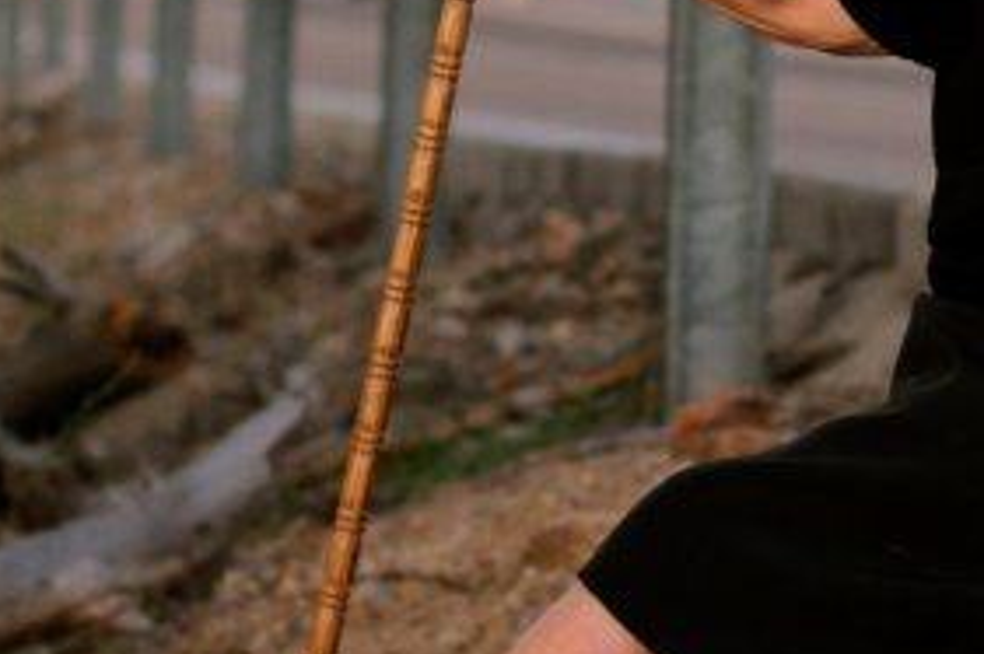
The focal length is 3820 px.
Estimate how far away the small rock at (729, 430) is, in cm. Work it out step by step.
Edge pixels: (667, 430), (775, 417)
Real size ≈ 17.7 cm
Size in pixels = √((775 - 667)² + (430 - 417)²) = 109 px
Depth = focal length × real size / size in pixels = 3820 × 17.7 / 109 = 620.3 cm
